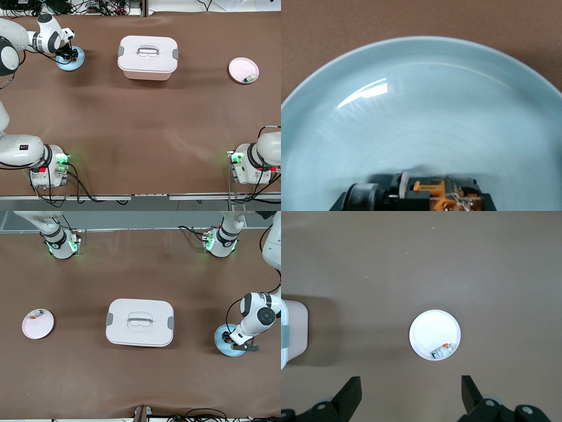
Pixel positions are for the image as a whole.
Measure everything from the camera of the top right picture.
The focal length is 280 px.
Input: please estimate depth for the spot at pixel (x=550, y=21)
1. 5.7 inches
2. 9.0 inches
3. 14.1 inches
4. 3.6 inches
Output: 1
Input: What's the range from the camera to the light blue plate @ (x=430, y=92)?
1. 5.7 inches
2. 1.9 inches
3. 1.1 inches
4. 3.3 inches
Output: 1
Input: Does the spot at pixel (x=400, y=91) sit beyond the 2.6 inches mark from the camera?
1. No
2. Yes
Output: 2
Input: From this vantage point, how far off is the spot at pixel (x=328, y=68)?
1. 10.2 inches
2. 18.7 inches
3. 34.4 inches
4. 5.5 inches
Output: 4
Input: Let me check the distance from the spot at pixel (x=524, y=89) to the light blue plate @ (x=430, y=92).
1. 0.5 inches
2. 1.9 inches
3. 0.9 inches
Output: 2
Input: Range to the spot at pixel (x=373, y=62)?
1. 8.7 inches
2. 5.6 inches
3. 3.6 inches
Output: 2
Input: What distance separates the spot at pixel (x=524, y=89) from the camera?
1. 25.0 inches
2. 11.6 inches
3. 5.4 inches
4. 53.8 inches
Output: 3
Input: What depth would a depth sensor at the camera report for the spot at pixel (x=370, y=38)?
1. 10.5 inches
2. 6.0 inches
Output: 2
